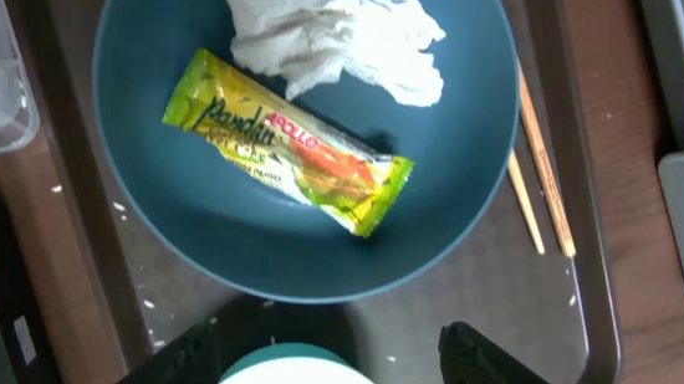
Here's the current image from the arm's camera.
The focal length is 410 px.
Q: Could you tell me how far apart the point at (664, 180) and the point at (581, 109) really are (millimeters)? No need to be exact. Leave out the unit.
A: 84
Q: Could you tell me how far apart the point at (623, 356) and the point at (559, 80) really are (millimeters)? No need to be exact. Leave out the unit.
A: 187
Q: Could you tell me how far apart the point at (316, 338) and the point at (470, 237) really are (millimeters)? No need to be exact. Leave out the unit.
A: 115
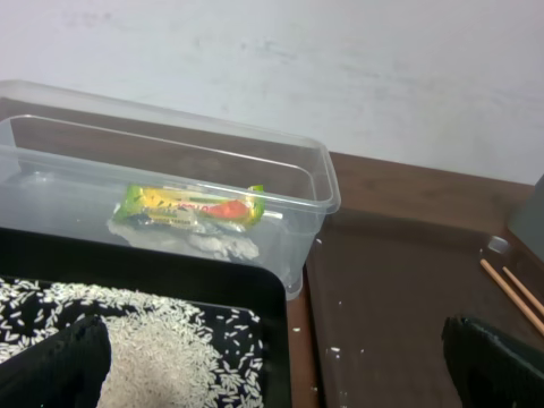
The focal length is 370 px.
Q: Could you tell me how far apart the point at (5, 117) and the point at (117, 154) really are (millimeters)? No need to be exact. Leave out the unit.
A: 104
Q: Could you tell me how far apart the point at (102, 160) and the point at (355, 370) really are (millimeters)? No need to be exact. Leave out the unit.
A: 320
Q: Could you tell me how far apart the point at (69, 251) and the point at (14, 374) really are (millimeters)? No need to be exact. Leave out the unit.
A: 244
